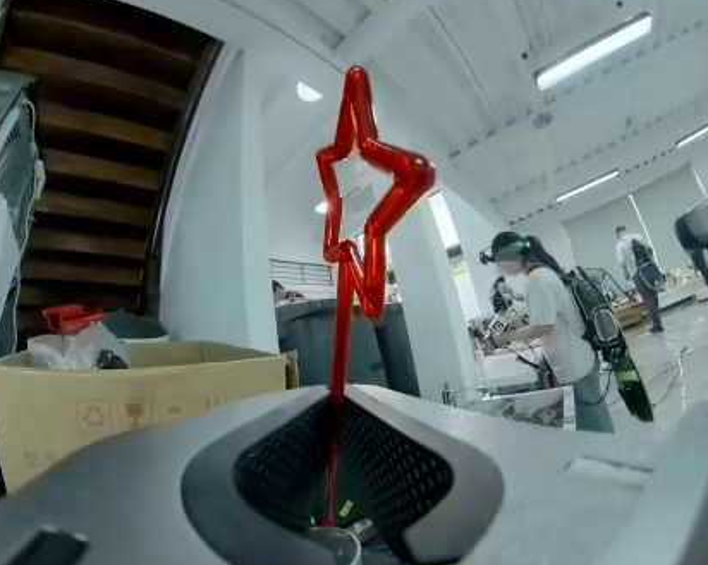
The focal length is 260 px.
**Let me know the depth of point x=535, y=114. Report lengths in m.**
1.88 m

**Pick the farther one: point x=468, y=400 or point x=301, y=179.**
Point x=301, y=179

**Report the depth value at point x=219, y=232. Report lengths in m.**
0.94 m

